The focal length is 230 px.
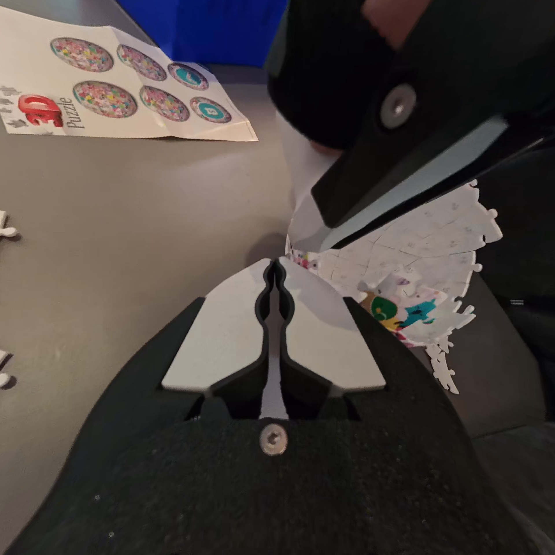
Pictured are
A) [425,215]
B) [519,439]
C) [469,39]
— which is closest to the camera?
[469,39]

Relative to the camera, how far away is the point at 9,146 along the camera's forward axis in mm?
151

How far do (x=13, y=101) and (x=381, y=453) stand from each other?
28.9 cm

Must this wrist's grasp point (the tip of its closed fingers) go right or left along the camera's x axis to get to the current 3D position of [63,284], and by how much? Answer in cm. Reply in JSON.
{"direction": "left", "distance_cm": 11.9}

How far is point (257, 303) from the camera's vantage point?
0.092 metres

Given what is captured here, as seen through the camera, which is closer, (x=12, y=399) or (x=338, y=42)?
(x=338, y=42)

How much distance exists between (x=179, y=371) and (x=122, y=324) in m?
0.092

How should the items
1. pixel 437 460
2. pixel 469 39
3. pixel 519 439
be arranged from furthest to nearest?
pixel 519 439
pixel 437 460
pixel 469 39

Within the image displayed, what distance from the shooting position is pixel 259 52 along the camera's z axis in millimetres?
344

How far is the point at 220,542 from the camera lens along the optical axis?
0.121 feet

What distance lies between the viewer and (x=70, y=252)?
0.140 meters

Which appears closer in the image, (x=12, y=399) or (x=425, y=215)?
(x=12, y=399)

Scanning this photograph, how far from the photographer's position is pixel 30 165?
0.152m

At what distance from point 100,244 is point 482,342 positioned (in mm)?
419

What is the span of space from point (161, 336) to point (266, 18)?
0.424 meters

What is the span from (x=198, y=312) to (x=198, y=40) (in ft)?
1.148

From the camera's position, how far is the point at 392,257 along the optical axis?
8.20 inches

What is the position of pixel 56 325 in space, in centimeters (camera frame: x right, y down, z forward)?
(-11.6, 2.5, 12.2)

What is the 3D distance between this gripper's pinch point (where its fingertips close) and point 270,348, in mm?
67

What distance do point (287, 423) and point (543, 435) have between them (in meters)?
0.348

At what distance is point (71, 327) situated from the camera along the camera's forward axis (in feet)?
0.408

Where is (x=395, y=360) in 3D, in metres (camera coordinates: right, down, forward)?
(0.035, 0.025, 0.070)

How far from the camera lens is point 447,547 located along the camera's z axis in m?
0.037

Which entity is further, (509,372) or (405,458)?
(509,372)

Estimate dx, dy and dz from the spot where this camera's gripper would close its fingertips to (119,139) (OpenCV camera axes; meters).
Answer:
(-0.128, -0.104, 0.049)

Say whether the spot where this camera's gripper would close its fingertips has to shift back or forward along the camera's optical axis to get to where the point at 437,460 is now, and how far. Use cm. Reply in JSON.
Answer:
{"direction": "back", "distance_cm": 9.4}

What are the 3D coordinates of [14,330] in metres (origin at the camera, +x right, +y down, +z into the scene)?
(-0.129, 0.026, 0.114)
